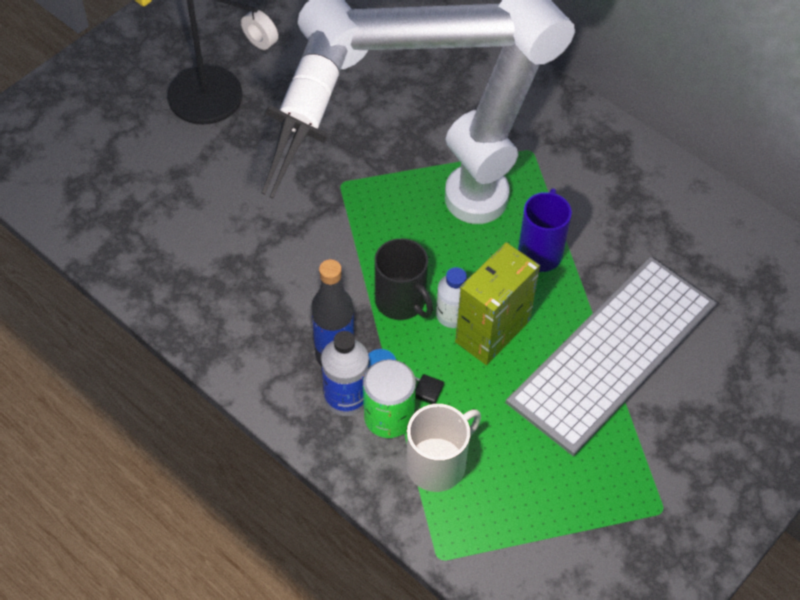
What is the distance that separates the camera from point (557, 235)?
2.047m

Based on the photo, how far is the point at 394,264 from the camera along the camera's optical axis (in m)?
2.079

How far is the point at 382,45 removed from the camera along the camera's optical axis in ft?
6.459

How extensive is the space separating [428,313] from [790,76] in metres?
0.647

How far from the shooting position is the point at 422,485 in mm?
1909

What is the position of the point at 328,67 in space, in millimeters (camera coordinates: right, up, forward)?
(-104, 339, 1944)

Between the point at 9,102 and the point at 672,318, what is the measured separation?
118.4 cm

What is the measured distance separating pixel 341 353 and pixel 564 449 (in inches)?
14.32

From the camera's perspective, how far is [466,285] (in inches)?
75.70

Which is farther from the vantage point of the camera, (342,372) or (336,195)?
(336,195)

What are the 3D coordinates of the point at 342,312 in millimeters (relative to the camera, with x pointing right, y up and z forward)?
(-82, -18, 1903)

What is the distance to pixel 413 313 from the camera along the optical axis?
6.780ft

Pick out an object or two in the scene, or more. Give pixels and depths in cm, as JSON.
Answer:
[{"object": "mug", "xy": [401, 267], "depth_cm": 208.8}, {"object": "box", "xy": [496, 303], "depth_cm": 190.7}]

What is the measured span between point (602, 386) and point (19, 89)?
1.135 metres

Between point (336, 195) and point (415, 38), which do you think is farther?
point (336, 195)

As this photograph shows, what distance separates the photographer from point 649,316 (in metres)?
2.063

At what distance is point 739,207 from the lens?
2203mm

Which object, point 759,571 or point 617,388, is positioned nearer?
point 617,388
